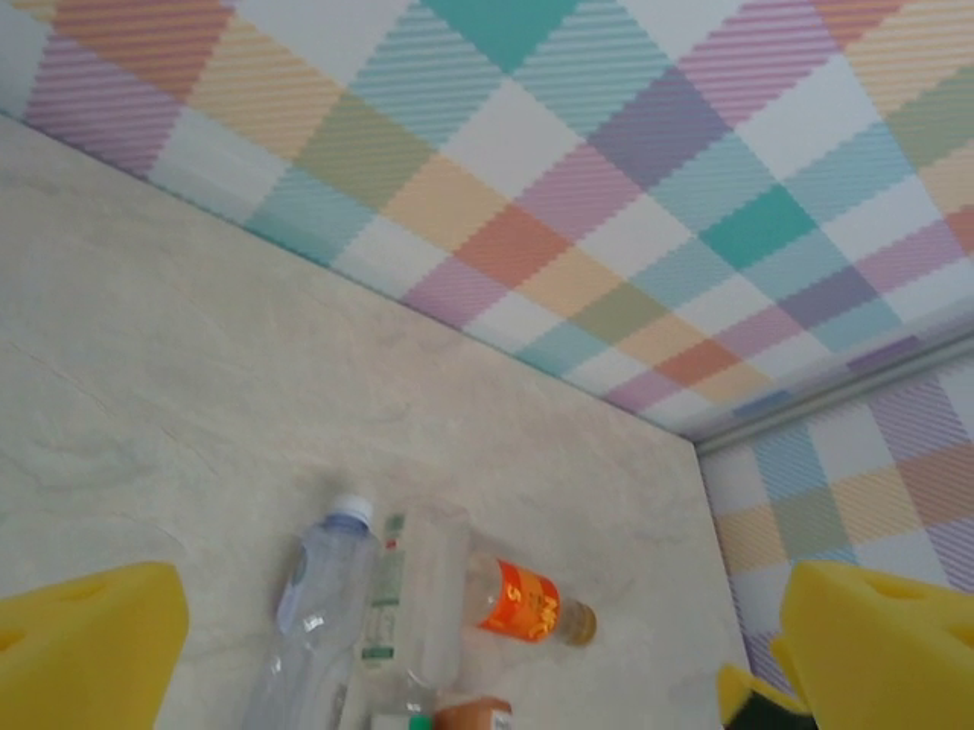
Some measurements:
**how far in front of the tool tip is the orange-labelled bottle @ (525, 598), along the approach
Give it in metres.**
About 0.289 metres.

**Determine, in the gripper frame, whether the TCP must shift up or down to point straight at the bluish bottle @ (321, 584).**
The gripper should go down.

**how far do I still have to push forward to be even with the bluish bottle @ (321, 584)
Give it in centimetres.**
I'd say 22.1 centimetres.

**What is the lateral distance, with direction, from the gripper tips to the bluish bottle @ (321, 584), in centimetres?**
Approximately 10.3 centimetres to the left.

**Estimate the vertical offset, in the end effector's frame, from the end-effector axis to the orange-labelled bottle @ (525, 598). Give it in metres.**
Move the gripper 0.313 metres down.

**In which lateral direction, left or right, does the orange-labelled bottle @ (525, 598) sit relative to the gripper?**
Right, judging by the image.

